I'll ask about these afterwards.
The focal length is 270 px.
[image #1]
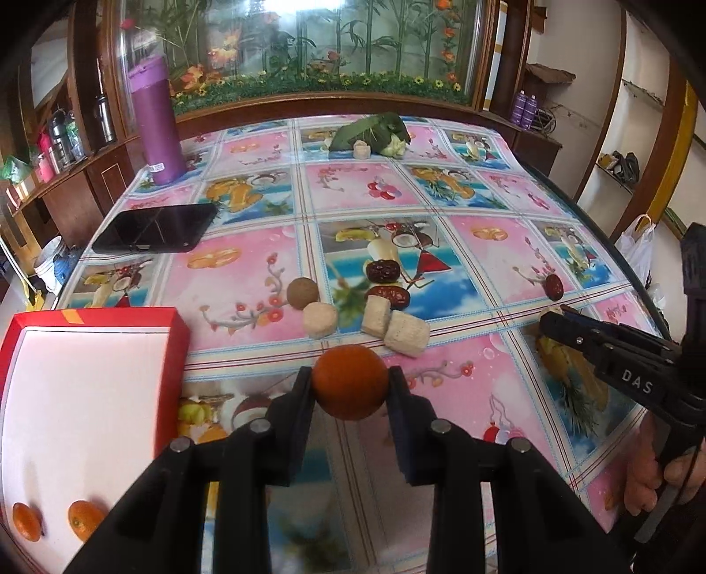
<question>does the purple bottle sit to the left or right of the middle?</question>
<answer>left</answer>
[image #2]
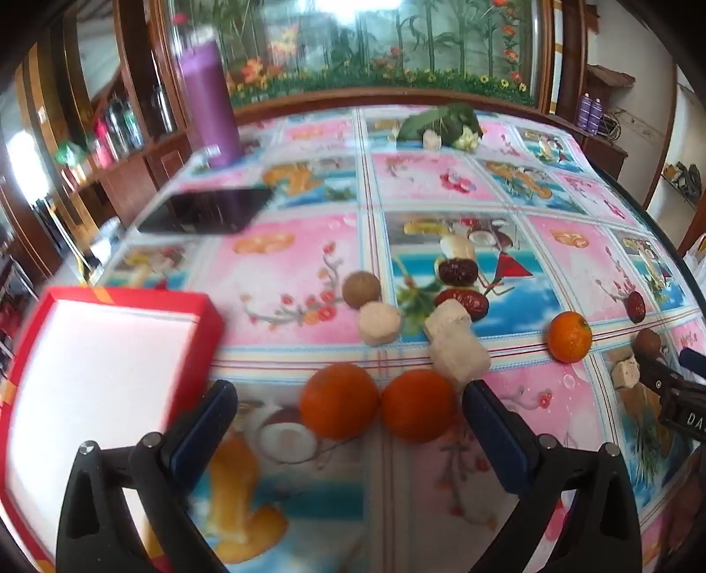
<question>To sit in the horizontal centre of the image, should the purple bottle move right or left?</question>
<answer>right</answer>
